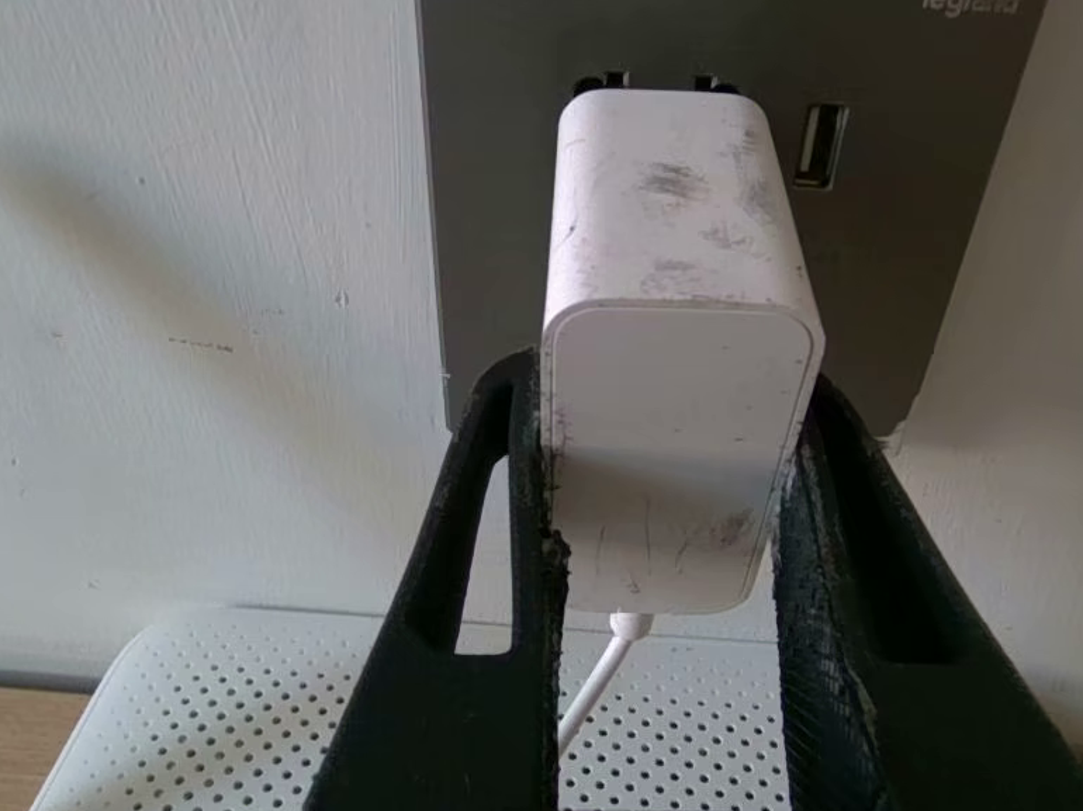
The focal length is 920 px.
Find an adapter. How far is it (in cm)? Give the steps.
Position in the image: (681, 325)
Endpoints: (539, 375), (816, 375)
Apparent size = 816 − 539 = 277 px
Real size ≈ 2.9 cm
Distance = focal length × real size ÷ apparent size = 920 × 2.9 ÷ 277 = 9.6 cm
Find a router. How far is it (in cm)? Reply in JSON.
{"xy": [207, 749], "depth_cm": 19.3}
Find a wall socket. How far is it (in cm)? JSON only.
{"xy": [912, 256], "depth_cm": 14.4}
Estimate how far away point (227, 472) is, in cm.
18.8
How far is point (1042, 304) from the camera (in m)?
0.158
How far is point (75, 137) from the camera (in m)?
0.148
